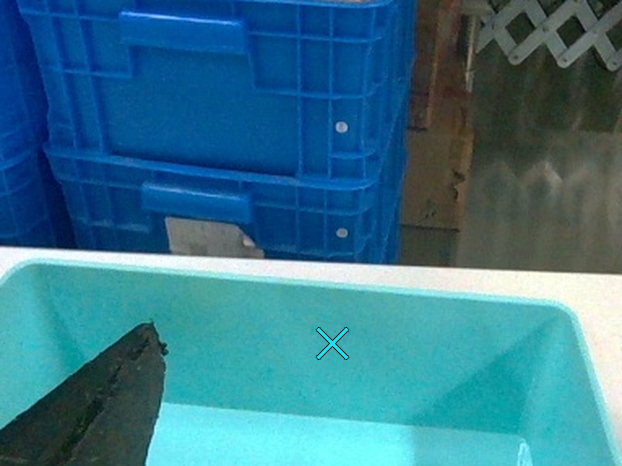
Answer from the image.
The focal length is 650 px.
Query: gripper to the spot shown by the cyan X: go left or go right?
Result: left
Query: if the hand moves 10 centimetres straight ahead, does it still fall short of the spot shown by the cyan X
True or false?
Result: true
